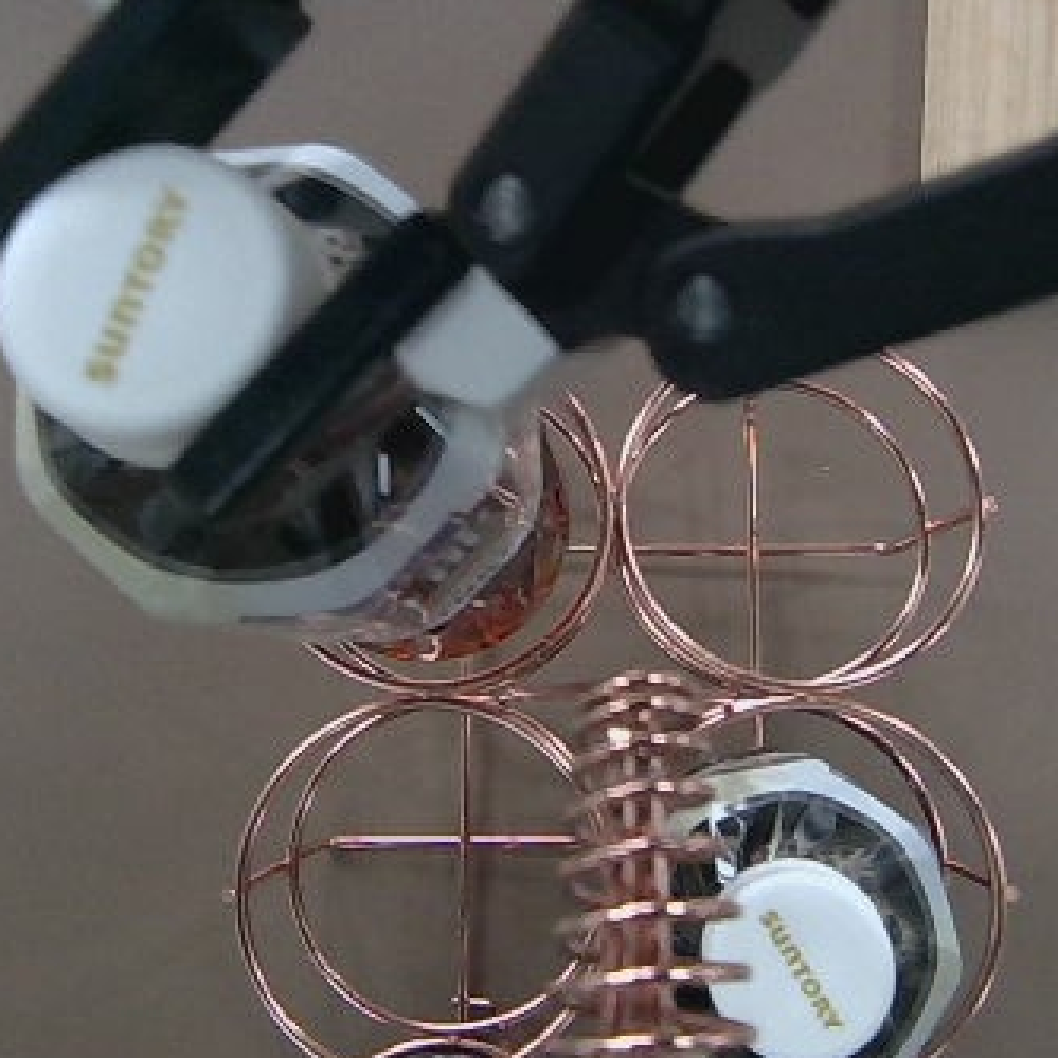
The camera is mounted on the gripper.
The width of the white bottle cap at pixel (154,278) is 3.6 centimeters.
